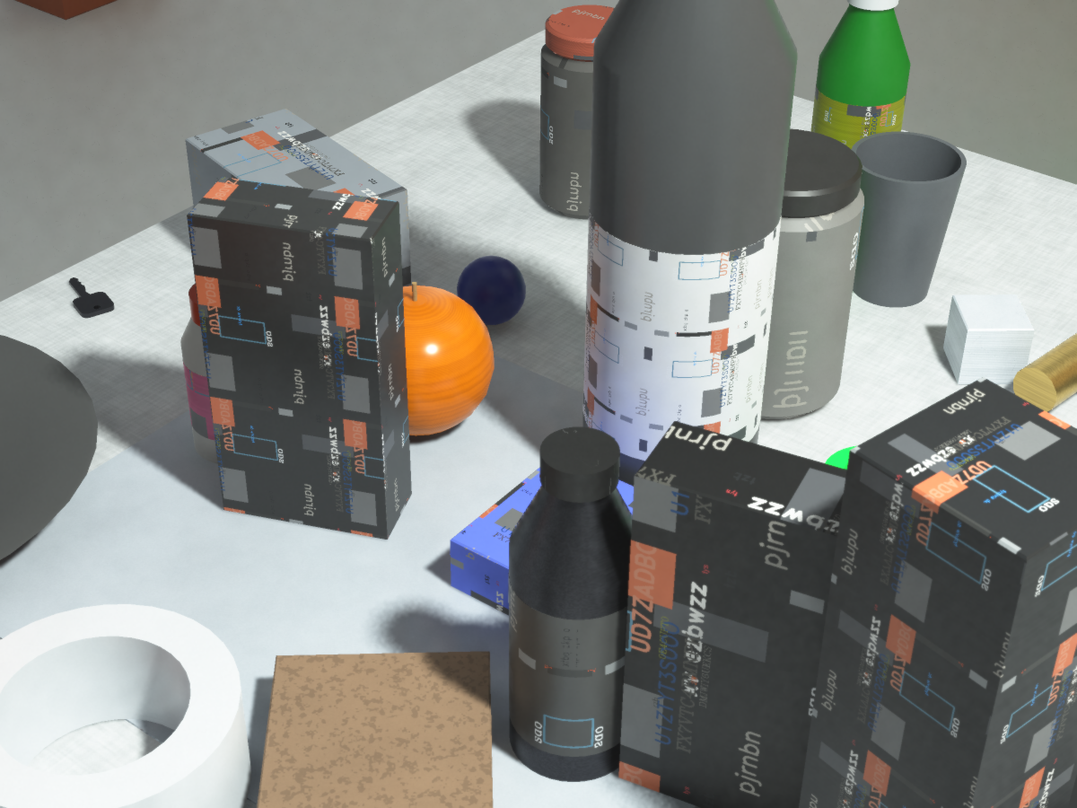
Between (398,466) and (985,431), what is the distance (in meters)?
0.35

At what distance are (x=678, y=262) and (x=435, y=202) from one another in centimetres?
38.8

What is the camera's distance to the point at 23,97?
278.2cm

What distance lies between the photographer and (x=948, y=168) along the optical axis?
99.1 centimetres

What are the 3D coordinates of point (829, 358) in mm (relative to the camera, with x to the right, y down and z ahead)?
(153, -24, 897)

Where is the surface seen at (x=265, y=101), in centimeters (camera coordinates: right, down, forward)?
(-44.6, -49.4, 277.9)

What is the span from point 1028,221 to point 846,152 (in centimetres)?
27.6

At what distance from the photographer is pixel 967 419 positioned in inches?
21.72

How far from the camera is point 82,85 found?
9.253 ft

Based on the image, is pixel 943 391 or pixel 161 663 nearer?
pixel 161 663

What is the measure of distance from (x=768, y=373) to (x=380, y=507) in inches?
8.65

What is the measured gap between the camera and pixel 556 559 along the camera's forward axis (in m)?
0.64

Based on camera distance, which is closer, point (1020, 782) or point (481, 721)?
point (1020, 782)

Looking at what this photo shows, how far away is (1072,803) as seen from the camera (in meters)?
0.69

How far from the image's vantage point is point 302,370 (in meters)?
0.78

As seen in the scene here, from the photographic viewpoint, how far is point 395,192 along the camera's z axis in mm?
950
